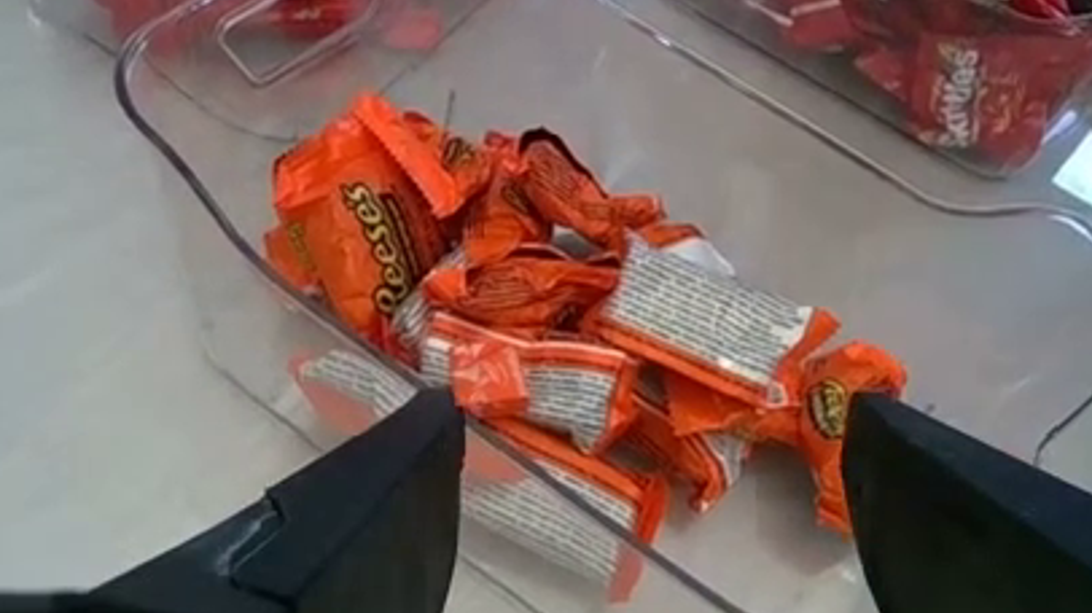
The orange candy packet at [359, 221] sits 27.3 cm from the camera.
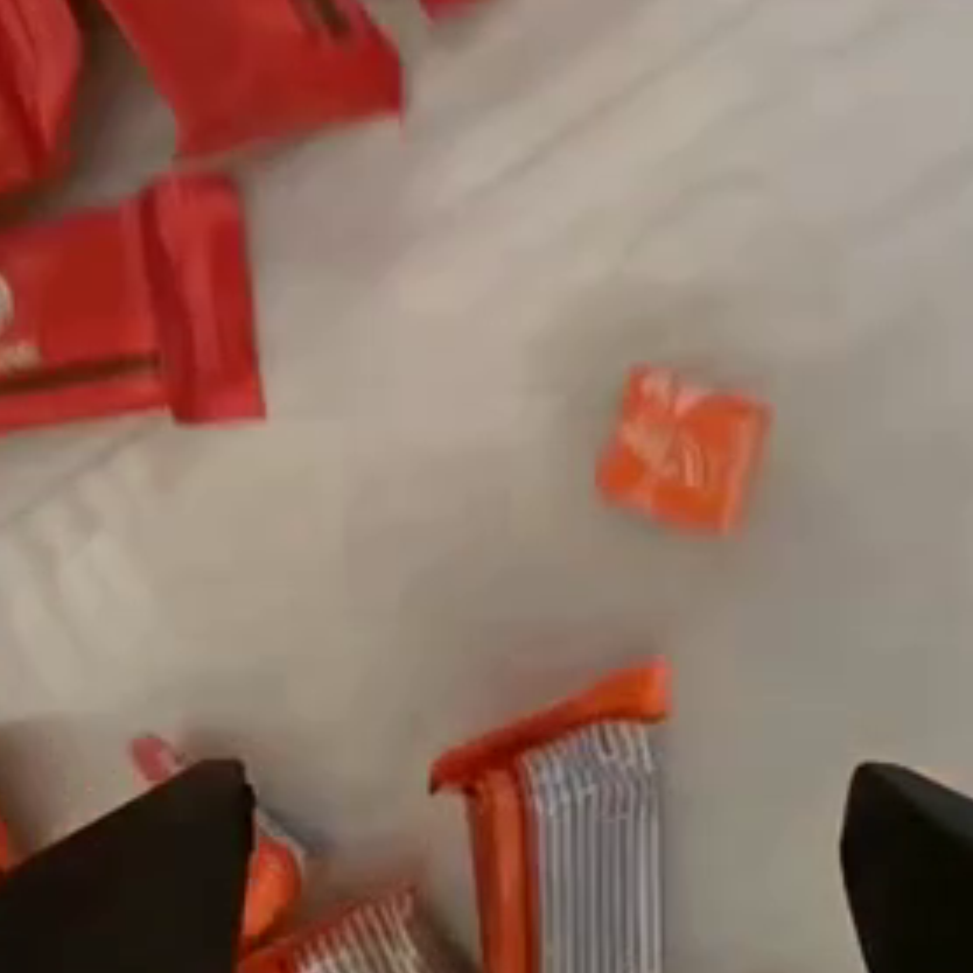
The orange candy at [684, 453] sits 16.9 cm from the camera.
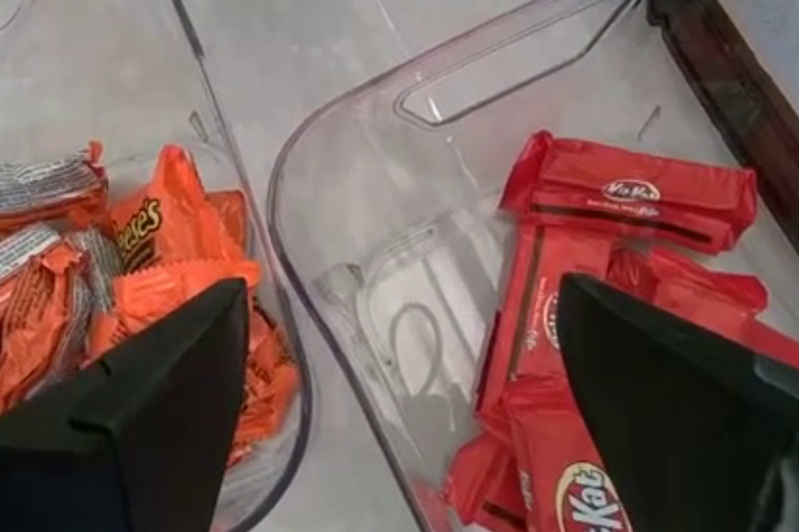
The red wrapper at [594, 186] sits 22.6 cm from the camera.
